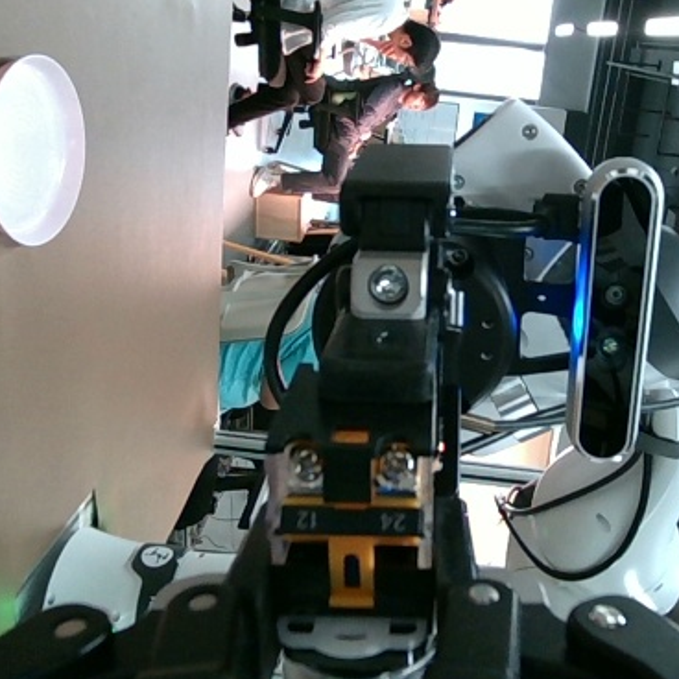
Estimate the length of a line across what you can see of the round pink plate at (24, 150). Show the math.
True size ≈ 18.2 cm
Edges: (26, 56), (26, 246)
Size in pixels = 246 - 56 = 190 px
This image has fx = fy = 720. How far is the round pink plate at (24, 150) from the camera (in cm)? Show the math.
Distance = focal length · true size / size in pixels = 720 · 18.2 / 190 = 69.0 cm
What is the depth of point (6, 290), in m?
0.701
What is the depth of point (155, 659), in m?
0.098
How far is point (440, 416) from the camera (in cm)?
16.0
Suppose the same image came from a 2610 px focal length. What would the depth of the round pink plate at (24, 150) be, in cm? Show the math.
Distance = focal length · true size / size in pixels = 2610 · 18.2 / 190 = 250.0 cm
